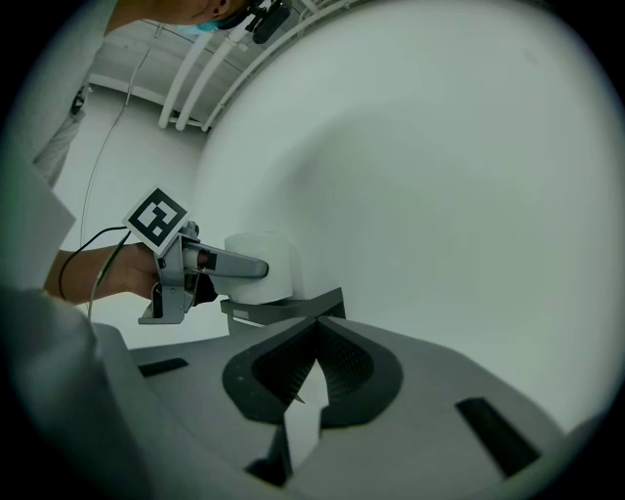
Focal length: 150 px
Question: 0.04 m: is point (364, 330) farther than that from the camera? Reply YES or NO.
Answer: YES

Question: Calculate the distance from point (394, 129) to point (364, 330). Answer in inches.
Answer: 10.1 in

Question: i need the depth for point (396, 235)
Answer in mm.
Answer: 162 mm

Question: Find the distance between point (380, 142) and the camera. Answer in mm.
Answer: 178 mm

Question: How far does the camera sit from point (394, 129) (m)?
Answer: 0.167 m

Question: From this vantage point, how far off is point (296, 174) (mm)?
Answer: 267 mm

